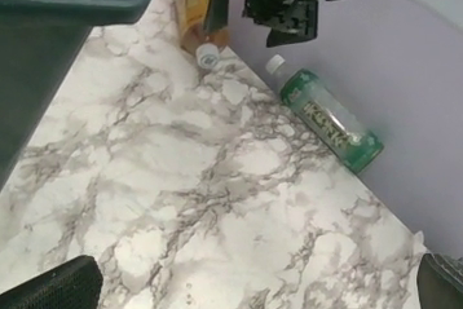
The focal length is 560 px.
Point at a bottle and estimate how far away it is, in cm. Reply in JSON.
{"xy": [308, 98], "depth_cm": 84.1}
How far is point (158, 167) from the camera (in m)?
0.65
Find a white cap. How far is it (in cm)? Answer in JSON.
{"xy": [208, 51], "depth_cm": 77.1}
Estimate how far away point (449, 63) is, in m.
0.78
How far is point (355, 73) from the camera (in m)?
0.85
